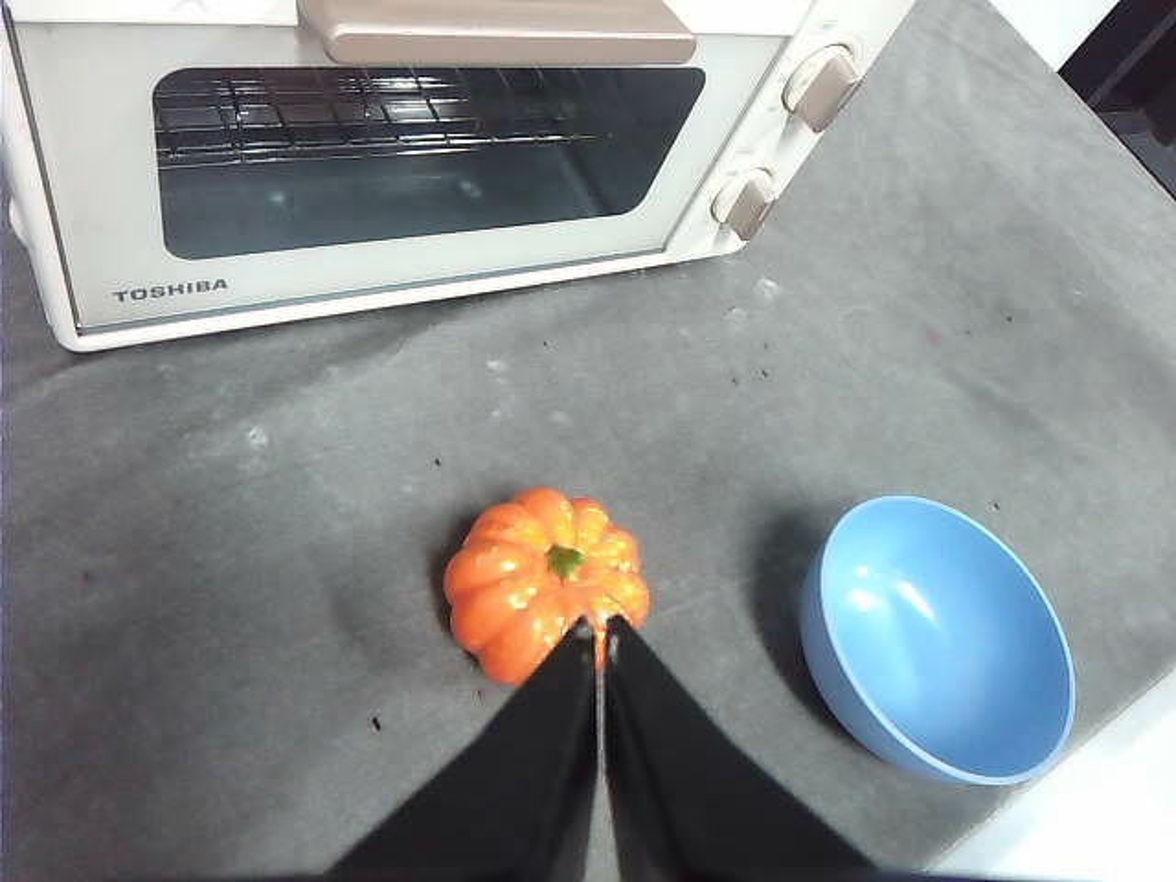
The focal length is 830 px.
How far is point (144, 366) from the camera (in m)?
0.367
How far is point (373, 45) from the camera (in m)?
0.243
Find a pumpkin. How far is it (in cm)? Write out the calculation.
Pixel: (535, 579)
Edge pixels: (450, 623), (631, 534)
Size in the image = √((631 - 450)² + (623 - 534)²) = 202 px
True size ≈ 8.7 cm
Distance = focal length · true size / size in the image = 830 · 8.7 / 202 = 35.7 cm
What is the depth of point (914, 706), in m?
0.418
